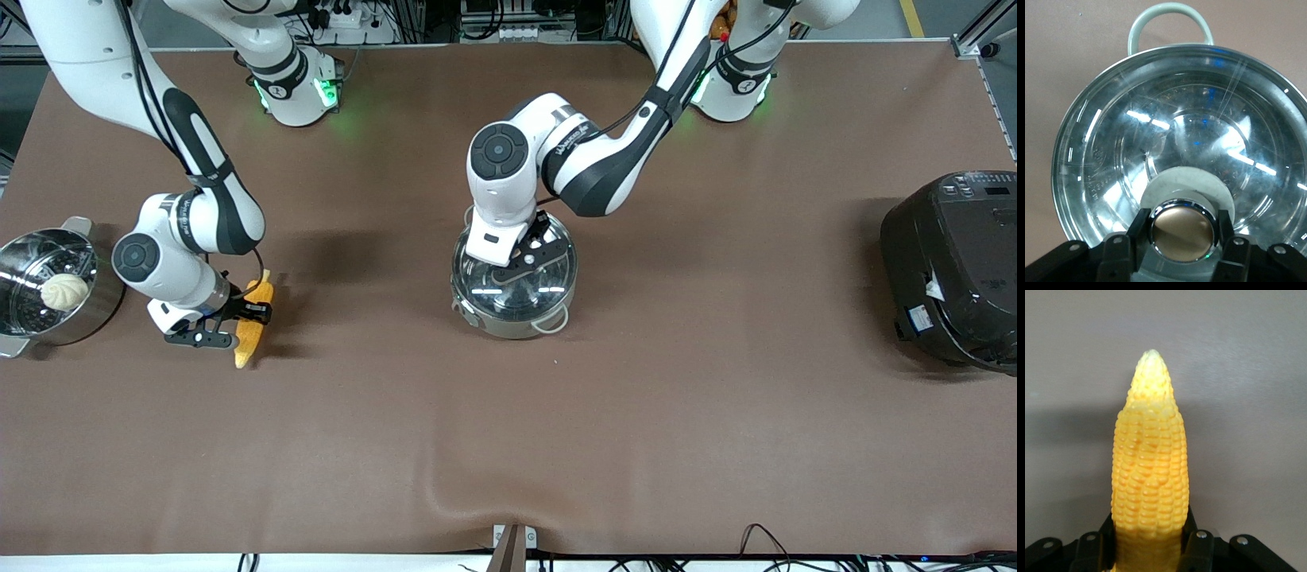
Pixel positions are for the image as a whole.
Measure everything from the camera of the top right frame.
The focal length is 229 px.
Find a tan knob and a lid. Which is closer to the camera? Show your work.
Tan knob: pixel (1182, 230), depth ≈ 13.7 cm
Lid: pixel (1196, 135), depth ≈ 26.3 cm
Comparison: 13.7 < 26.3
Closer: tan knob
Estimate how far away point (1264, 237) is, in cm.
22.0
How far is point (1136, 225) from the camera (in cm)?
13.4
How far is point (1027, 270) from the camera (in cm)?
9.1
